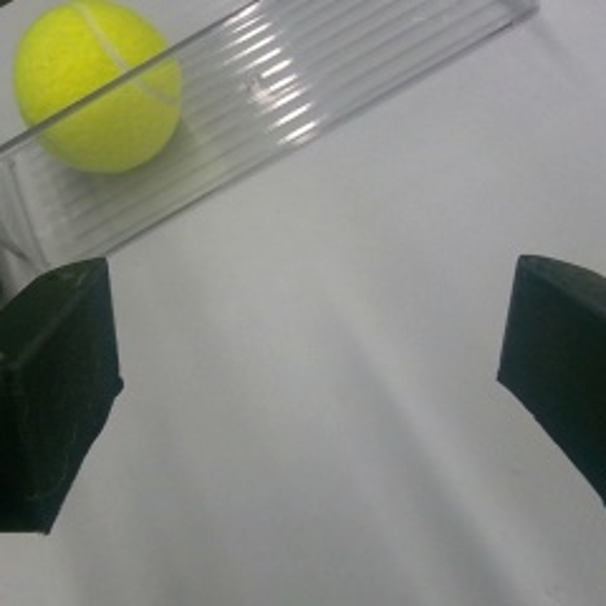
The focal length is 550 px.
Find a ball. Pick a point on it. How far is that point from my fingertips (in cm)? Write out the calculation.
Where the fingertips would meet: at (314, 344), depth ≈ 11.2 cm
Ball: at (89, 41), depth ≈ 20.8 cm
Ahead = object depth − fingertip depth = 20.8 − 11.2 = 9.6 cm
Right of the fingertips ≈ -7.8 cm
Down from the fingertips ≈ -10.9 cm
Total distance = √(ahead² + right² + down²) = √(9.6² + (-7.8)² + (-10.9)²) = 16.5 cm
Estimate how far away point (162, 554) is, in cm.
18.4
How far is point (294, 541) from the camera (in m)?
0.176
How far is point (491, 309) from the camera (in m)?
0.193
